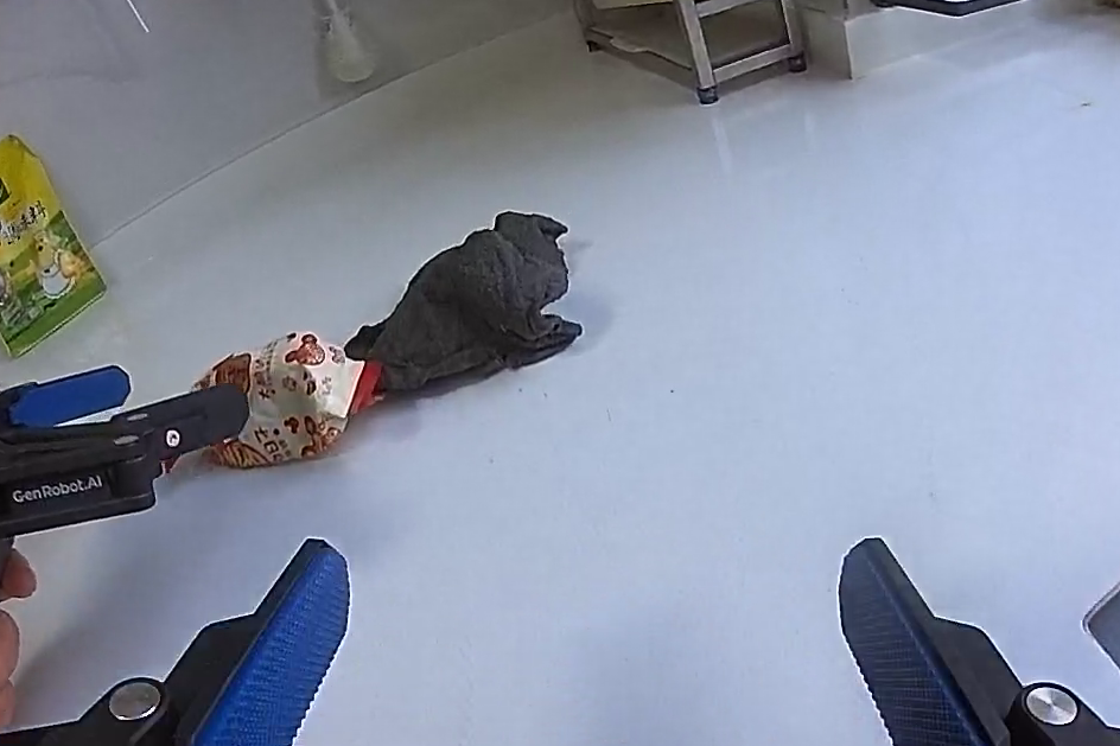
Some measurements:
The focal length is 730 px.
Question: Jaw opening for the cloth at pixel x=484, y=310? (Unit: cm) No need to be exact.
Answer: 5 cm

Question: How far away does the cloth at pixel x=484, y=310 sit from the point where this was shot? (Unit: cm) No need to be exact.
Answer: 27 cm

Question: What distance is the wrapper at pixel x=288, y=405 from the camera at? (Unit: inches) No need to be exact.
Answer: 11 in

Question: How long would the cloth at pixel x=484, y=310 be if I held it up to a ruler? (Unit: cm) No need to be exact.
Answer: 9 cm

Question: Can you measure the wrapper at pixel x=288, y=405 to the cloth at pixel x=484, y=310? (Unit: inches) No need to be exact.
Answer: 3 in

